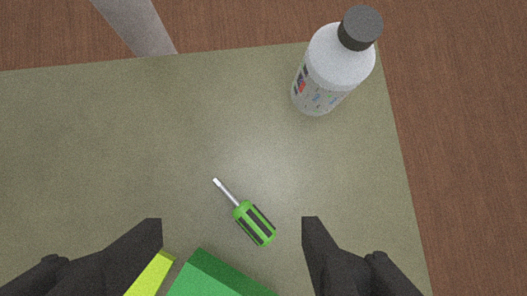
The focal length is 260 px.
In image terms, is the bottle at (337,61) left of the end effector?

no

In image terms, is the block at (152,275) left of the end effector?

yes

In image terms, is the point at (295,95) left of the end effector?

no

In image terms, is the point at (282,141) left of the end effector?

no

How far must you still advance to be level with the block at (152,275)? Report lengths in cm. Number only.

12.6

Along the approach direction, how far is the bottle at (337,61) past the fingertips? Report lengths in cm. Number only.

9.6

